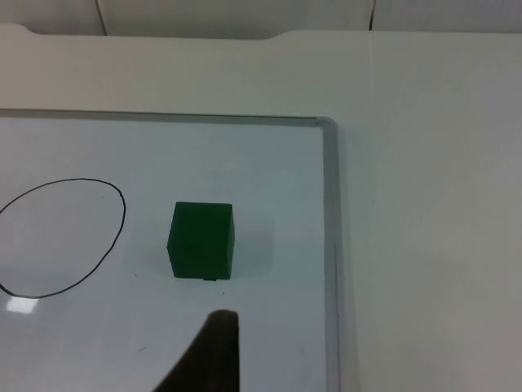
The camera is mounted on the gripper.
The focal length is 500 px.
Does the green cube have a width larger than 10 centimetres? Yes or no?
no

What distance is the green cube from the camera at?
about 40.4 centimetres

